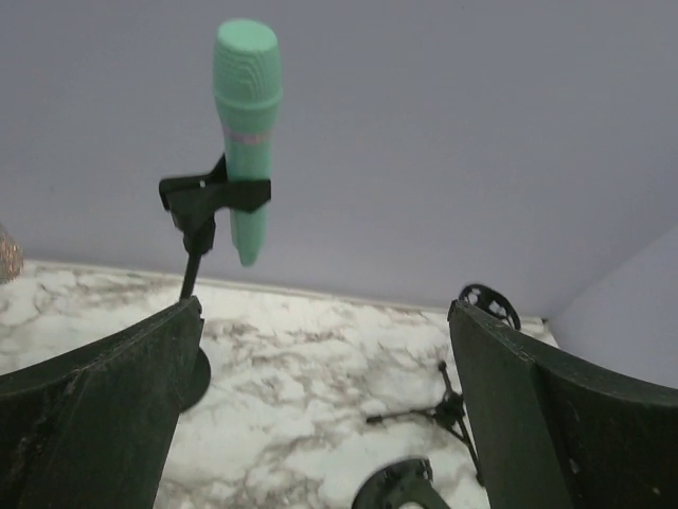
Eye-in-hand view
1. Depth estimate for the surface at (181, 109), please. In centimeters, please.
Its depth is about 44.4 cm.
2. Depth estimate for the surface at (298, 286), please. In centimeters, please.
Its depth is about 71.3 cm.
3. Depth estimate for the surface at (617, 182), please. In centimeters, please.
Its depth is about 65.3 cm.
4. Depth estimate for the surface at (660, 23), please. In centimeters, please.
Its depth is about 46.3 cm.
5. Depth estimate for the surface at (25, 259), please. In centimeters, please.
Its depth is about 55.1 cm.
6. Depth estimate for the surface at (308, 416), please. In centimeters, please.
Its depth is about 56.5 cm.
